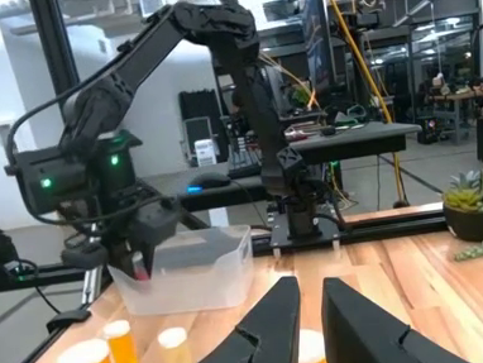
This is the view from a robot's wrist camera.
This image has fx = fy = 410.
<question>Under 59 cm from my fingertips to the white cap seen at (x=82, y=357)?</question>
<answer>yes</answer>
